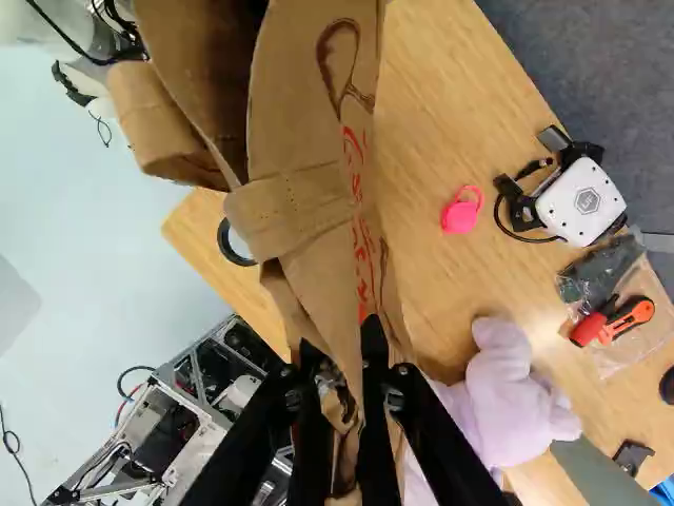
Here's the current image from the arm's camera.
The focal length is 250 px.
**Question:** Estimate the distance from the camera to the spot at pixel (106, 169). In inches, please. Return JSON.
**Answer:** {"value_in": 41.1}

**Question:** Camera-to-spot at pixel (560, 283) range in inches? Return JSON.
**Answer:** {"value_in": 16.5}

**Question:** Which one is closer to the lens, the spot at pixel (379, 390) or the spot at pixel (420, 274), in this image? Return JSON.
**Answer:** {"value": "spot at pixel (379, 390)"}

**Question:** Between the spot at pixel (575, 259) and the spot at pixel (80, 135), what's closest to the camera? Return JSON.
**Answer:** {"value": "spot at pixel (575, 259)"}

